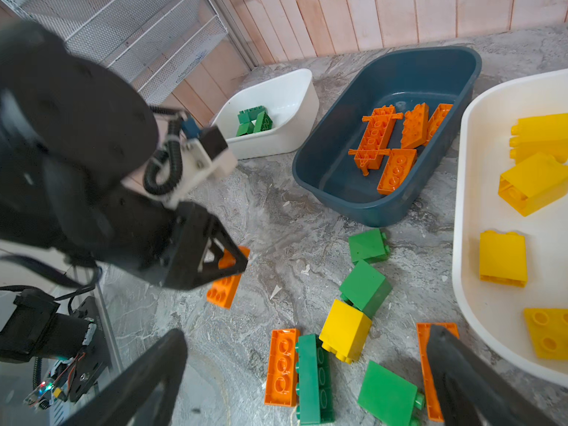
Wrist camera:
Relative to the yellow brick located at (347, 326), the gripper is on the left.
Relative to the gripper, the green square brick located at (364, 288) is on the right.
